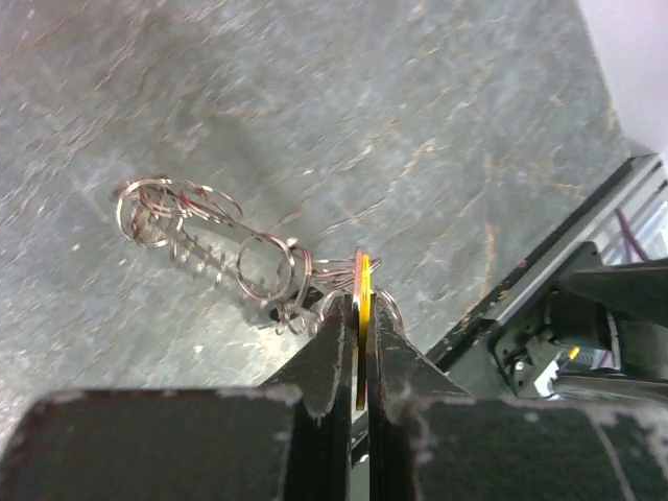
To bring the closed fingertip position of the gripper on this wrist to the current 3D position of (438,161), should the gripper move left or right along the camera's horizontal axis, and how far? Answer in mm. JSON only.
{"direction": "right", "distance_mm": 87}

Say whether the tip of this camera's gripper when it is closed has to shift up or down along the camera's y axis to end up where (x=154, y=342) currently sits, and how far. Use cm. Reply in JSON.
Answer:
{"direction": "down", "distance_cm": 4.0}

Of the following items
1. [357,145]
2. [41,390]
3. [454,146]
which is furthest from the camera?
[454,146]

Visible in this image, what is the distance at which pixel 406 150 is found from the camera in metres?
0.391

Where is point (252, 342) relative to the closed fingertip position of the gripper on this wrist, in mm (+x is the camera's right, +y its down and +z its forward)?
(-67, 46, 175)

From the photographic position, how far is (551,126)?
48.5 cm

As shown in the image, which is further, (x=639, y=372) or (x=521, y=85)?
(x=521, y=85)

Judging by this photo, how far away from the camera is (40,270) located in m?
0.268

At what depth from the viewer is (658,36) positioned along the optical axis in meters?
0.504

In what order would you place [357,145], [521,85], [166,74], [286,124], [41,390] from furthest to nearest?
1. [521,85]
2. [357,145]
3. [286,124]
4. [166,74]
5. [41,390]

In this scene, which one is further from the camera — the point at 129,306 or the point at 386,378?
the point at 129,306

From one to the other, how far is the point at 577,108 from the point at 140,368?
0.522 meters

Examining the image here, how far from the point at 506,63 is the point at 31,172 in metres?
0.424

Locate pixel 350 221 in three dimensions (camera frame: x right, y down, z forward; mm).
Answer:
(14, -23, 363)

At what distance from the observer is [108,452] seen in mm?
32

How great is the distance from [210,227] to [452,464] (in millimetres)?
298

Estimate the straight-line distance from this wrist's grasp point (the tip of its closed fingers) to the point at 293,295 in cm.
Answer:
18.8

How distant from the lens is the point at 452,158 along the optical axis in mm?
415

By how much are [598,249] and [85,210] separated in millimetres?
511

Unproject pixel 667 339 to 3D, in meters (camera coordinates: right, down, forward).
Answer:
(0.262, 0.070, 0.332)

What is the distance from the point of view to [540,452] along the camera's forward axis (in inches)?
1.16

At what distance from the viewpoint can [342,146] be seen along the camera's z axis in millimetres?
361

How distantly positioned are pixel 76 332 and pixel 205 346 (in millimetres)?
75

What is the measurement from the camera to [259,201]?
0.329 meters

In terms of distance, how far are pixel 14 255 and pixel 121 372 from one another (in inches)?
3.53

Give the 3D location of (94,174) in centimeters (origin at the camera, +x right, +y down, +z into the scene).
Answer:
(-14.4, -4.6, 28.2)
